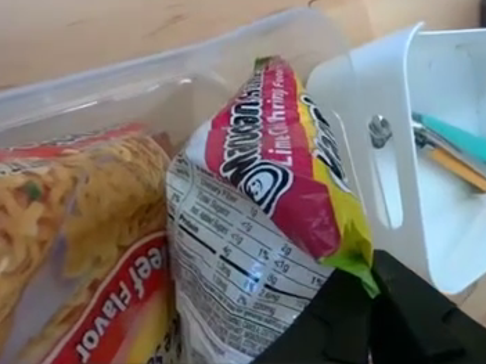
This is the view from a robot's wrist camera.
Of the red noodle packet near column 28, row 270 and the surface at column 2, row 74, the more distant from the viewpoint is the surface at column 2, row 74.
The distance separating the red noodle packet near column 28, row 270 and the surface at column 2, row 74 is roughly 11.8 centimetres.
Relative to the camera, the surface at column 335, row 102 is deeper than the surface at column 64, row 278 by 12.4 centimetres.
